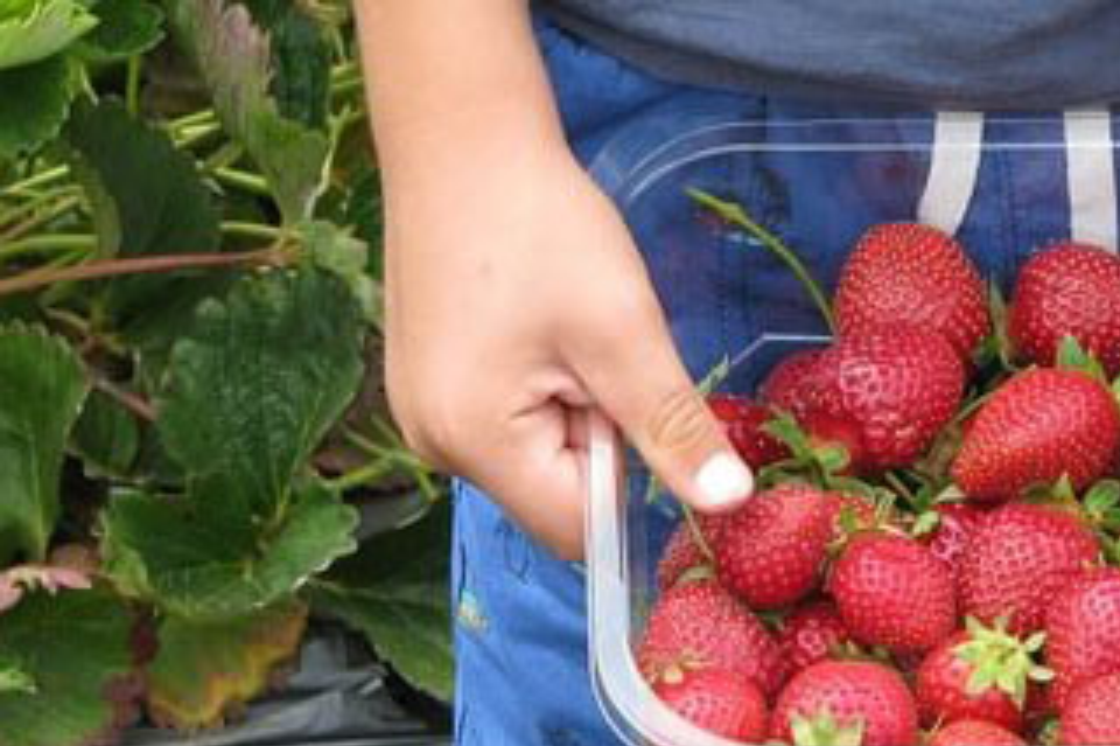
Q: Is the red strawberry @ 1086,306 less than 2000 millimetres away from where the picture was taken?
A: Yes.
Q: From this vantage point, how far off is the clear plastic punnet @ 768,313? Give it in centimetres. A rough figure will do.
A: Looks like 111 centimetres.
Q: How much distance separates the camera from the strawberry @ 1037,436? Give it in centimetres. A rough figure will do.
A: Depth: 104 centimetres.
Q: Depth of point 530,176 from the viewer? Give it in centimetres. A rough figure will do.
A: Close to 102 centimetres.
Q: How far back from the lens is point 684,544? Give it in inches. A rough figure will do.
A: 41 inches or so.
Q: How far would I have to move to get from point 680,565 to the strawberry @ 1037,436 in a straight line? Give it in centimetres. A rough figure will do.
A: The distance is about 8 centimetres.
